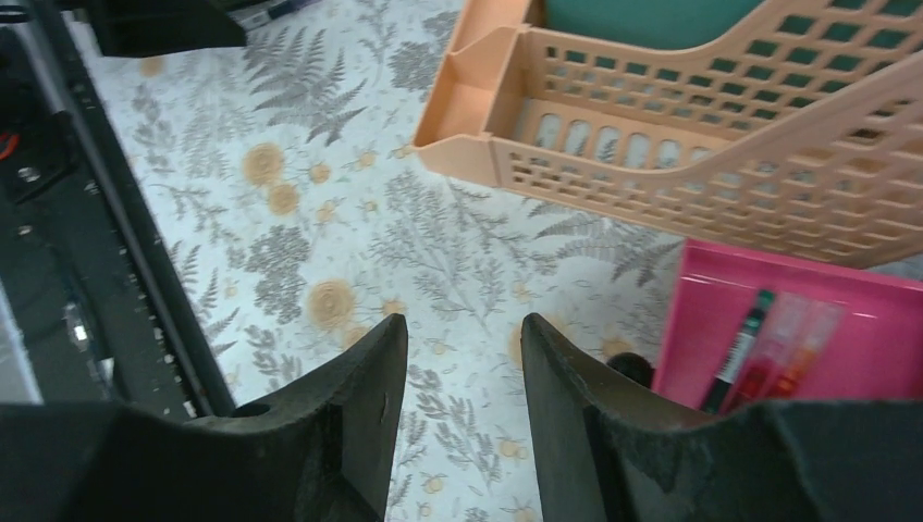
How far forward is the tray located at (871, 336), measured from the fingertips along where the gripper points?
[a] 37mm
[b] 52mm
[b]
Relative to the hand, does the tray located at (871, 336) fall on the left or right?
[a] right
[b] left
[a]
